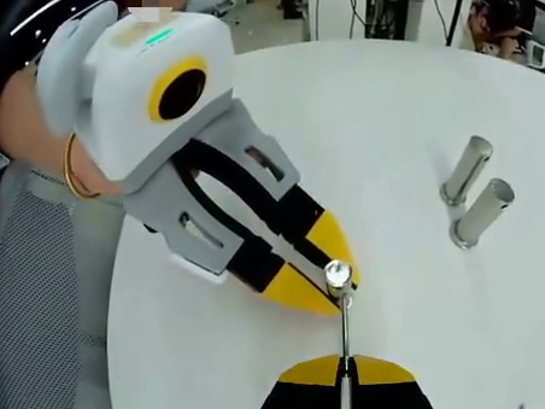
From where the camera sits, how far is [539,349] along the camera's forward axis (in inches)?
3.43

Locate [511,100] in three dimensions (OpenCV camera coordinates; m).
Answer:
(0.350, -0.188, 0.242)

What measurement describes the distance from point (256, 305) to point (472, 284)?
0.530ft

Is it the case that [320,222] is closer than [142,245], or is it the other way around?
[320,222]

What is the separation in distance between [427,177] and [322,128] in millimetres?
116

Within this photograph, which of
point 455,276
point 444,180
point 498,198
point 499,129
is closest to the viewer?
point 498,198

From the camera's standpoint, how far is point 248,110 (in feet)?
0.988

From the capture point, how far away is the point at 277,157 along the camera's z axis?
139mm

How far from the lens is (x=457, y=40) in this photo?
4.127ft

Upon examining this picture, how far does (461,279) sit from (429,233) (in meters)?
0.044

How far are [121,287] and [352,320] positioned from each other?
212 millimetres

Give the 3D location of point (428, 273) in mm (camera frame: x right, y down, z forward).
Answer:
(110, 47, 152)

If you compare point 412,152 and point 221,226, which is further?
point 412,152

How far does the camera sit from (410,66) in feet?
1.011

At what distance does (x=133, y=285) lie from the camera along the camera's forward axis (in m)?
0.206

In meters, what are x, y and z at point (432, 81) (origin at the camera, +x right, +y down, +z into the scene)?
(0.209, -0.187, 0.281)

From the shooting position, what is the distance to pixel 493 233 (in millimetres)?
152

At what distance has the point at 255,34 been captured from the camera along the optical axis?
248.6 cm

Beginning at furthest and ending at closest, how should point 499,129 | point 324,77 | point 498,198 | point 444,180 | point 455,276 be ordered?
point 324,77, point 499,129, point 444,180, point 455,276, point 498,198

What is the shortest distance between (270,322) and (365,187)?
13.2 centimetres

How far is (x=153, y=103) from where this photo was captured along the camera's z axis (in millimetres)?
79

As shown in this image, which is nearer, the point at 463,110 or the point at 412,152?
the point at 412,152

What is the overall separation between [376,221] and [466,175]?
0.080 meters
